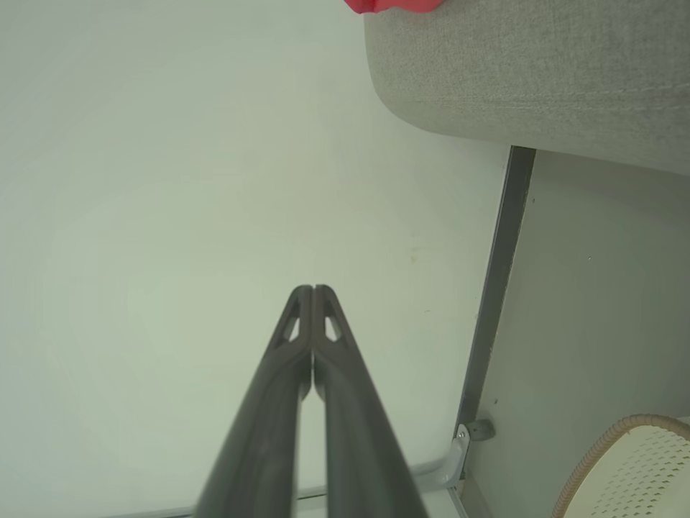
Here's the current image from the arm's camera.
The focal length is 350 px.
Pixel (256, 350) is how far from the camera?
roughly 686 mm
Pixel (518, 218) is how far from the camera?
roughly 699 mm
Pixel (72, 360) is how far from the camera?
roughly 615 mm
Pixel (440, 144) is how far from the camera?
roughly 610 mm
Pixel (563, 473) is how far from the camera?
roughly 618 mm
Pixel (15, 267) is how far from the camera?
roughly 530 mm
